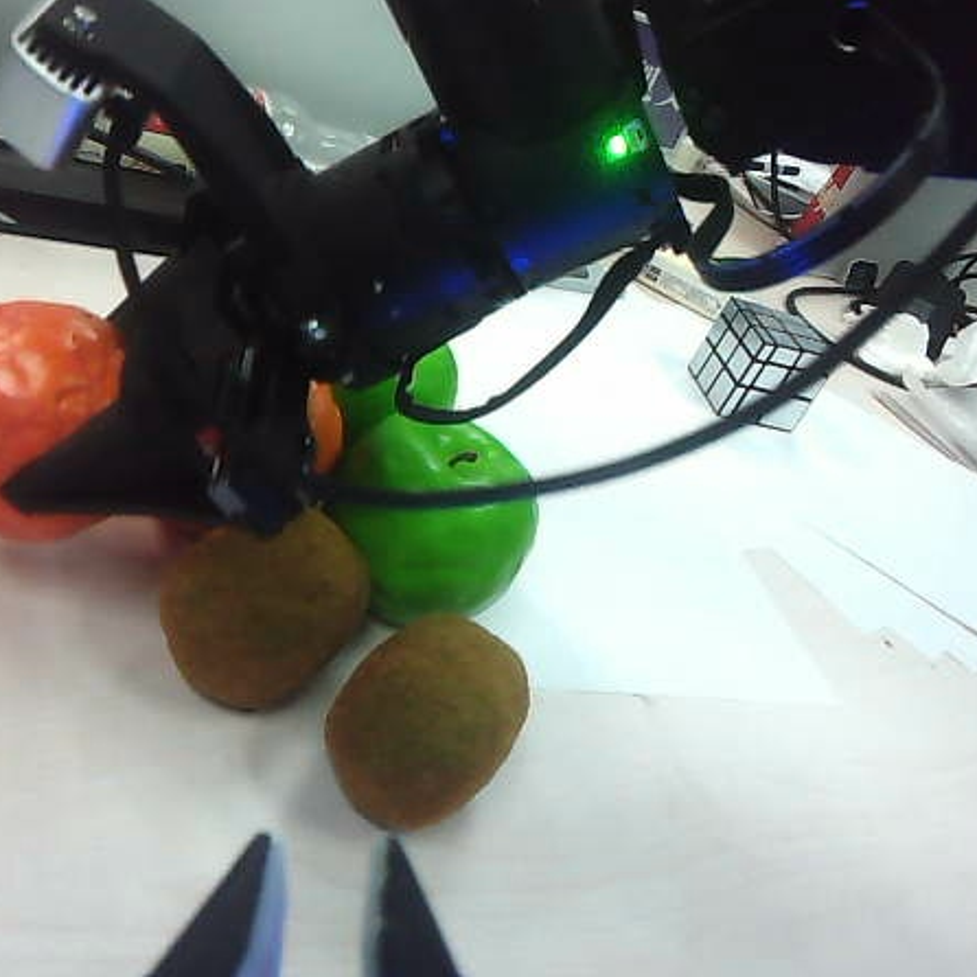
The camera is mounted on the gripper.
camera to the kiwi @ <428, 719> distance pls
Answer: 285 millimetres, roughly.
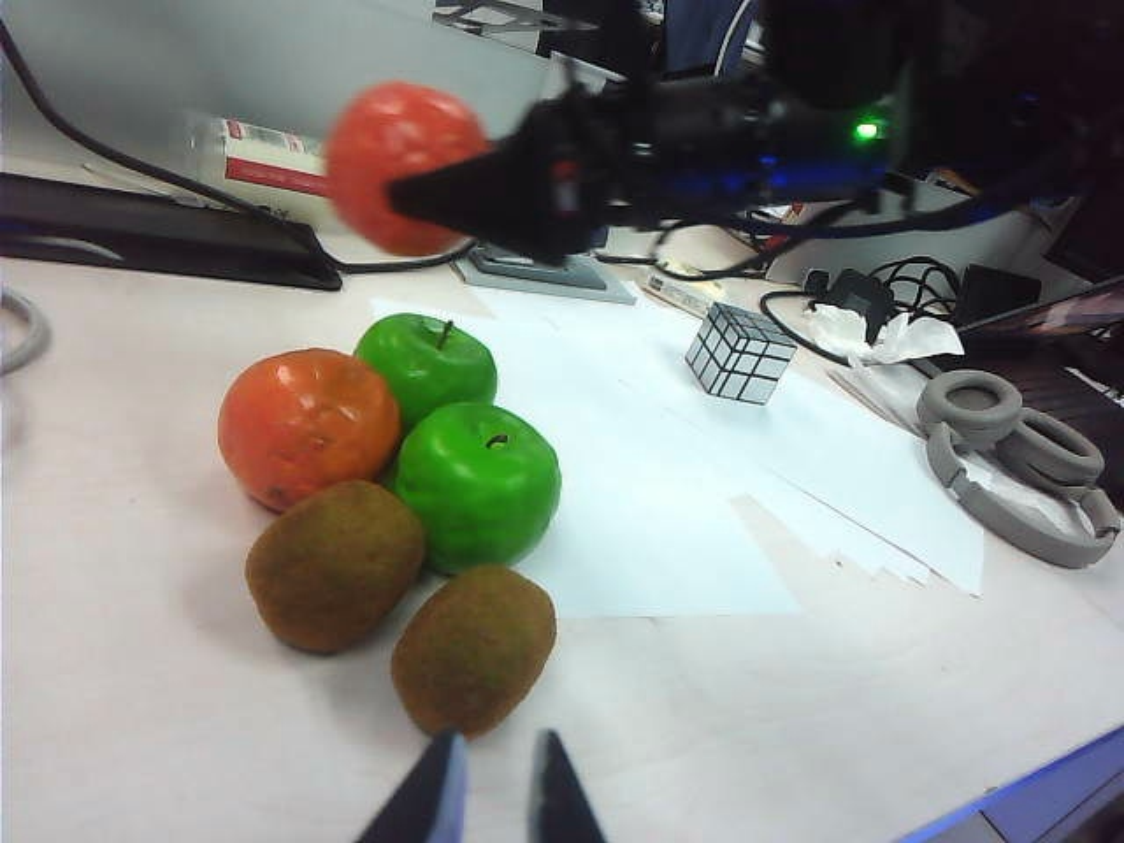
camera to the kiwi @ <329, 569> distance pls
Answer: 298 millimetres, roughly.
